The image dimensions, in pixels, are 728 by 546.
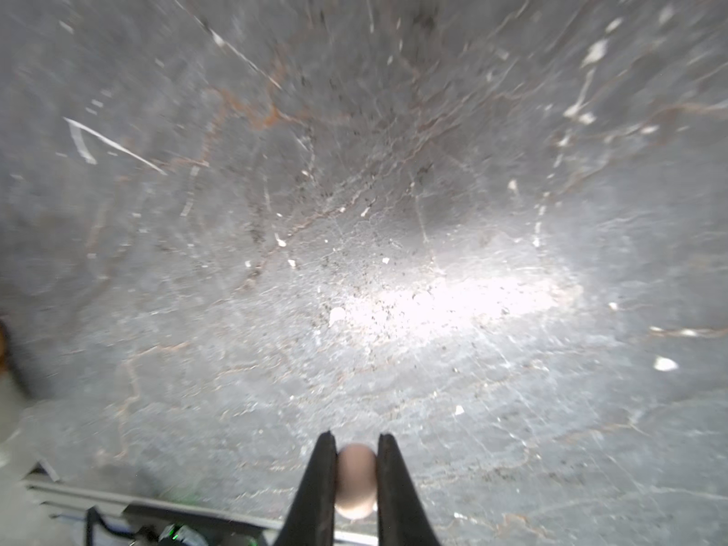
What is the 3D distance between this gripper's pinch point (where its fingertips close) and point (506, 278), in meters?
0.102

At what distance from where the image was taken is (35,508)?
0.444 meters

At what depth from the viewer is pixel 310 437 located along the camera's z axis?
229mm

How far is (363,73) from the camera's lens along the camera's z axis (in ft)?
0.434

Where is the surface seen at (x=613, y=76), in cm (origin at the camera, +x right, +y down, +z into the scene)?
(9.0, -6.6, 11.3)

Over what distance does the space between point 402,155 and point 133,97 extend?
0.494 ft

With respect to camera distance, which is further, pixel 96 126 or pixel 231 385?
pixel 231 385

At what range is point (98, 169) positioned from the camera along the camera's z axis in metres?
0.189

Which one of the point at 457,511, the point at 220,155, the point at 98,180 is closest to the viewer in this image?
the point at 220,155

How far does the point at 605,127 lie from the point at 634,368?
0.348 feet

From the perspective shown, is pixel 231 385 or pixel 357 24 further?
pixel 231 385

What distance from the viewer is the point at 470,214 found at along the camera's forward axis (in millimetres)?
143

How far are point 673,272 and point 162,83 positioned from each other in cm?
25.3

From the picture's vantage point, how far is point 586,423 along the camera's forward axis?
0.544ft

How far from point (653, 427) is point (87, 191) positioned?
1.162ft

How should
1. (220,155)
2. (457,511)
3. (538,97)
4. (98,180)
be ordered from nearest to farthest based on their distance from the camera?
(538,97) → (220,155) → (98,180) → (457,511)

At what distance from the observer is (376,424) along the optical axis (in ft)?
0.678

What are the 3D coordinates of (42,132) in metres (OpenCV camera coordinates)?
(-0.205, -0.084, 0.189)

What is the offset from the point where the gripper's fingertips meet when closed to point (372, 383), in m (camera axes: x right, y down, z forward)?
(0.008, 0.015, 0.100)

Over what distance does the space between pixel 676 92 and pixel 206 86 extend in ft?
0.641

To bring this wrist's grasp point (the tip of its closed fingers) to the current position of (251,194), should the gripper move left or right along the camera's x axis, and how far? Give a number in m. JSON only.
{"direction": "left", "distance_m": 0.059}

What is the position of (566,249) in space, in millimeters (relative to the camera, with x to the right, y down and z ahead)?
(90, -10, 138)

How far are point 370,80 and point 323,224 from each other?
0.219 feet

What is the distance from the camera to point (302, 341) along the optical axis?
19.6 cm

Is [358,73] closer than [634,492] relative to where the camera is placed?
Yes

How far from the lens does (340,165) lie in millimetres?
150

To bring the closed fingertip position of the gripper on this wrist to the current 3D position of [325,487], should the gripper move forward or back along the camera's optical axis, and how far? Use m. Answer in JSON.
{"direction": "back", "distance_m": 0.025}
